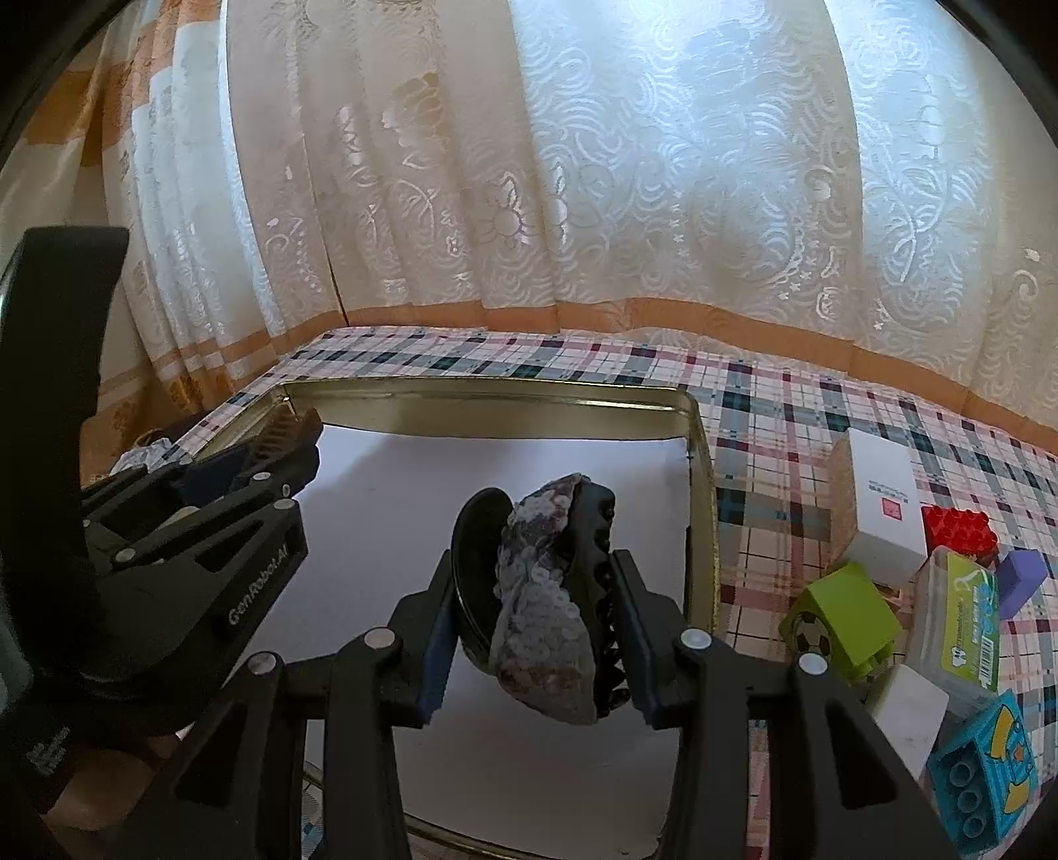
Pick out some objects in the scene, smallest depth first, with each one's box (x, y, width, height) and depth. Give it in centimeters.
- green toy block: [779, 562, 122, 119]; 10.5 cm
- gold metal tray: [201, 377, 518, 483]; 24.0 cm

